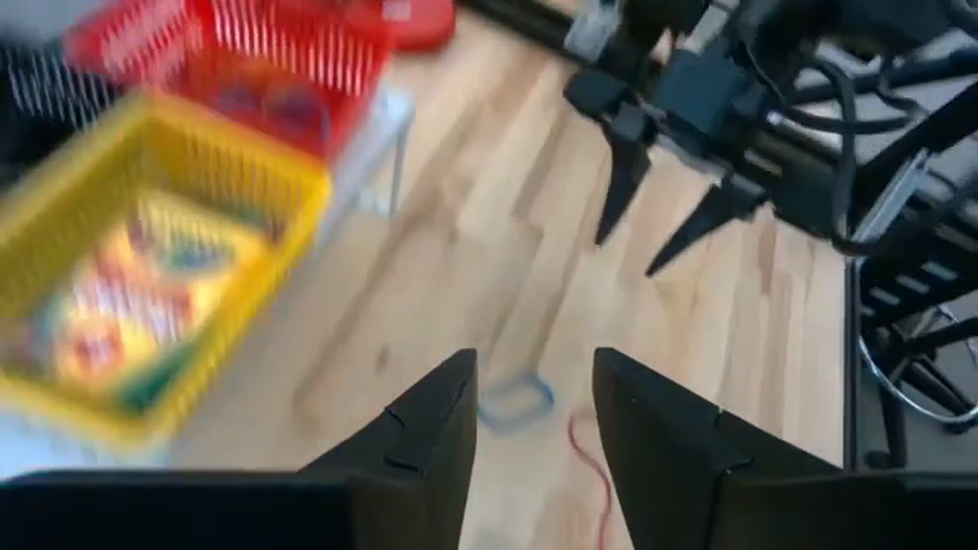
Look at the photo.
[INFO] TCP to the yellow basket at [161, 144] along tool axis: 18.3 cm
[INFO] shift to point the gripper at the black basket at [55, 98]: 25.9 cm to the left / 5.7 cm up
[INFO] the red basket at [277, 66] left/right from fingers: 16.0 cm to the left
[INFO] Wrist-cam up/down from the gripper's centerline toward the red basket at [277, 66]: up
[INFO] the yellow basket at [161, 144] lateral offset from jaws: 19.4 cm to the left
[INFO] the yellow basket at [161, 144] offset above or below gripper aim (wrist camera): 3.3 cm up
